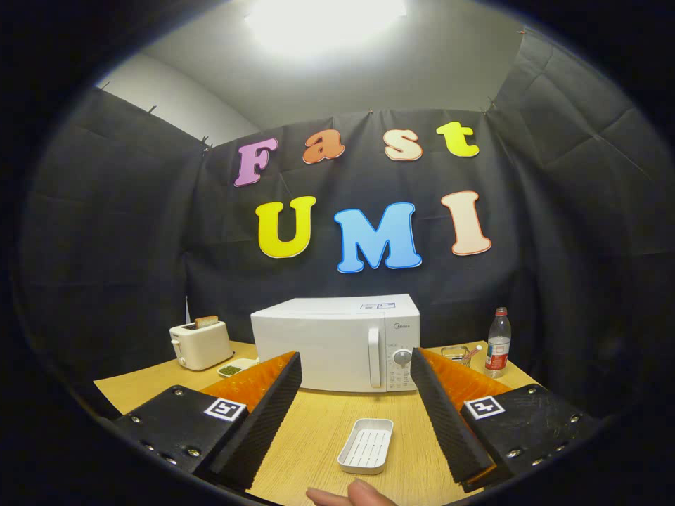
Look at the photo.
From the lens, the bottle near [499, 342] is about 15.9 inches away.
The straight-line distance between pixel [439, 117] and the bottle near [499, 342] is 50.1 inches.
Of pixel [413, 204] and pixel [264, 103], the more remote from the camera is pixel [264, 103].
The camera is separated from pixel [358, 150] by 40.5 inches.
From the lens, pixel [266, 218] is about 41.5 inches away.
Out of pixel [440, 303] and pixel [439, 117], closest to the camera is pixel [440, 303].
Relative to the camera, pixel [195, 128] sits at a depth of 58.2 inches.
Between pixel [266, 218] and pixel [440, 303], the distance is 34.1 inches.
